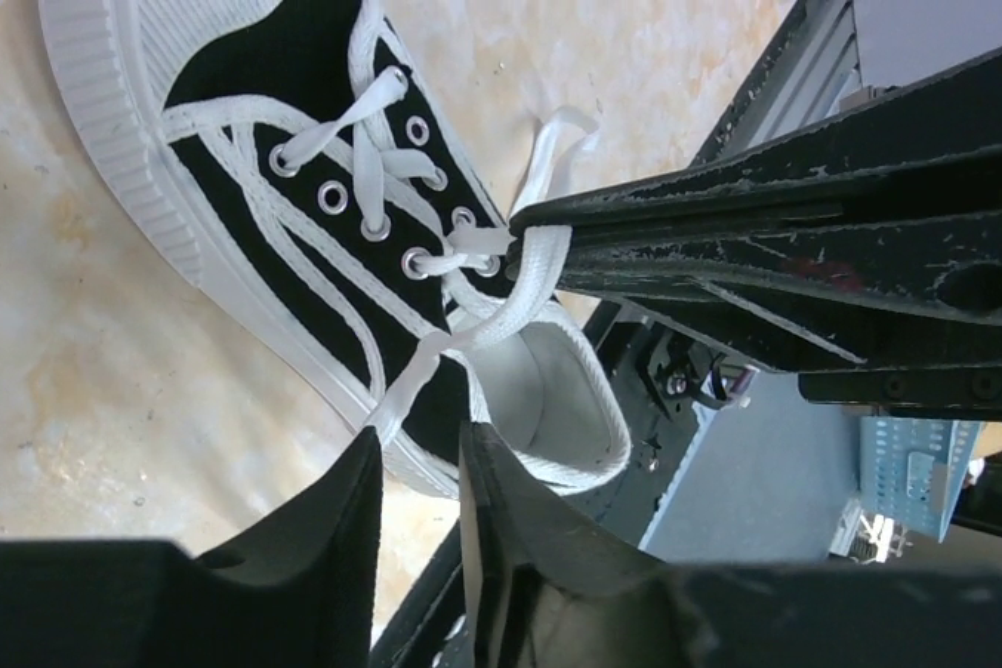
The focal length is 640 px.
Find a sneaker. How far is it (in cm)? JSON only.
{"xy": [276, 151], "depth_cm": 17.1}
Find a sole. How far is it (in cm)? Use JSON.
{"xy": [92, 36], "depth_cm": 15.1}
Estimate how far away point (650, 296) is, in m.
0.149
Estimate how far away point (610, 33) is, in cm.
33.4
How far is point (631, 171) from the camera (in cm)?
36.5
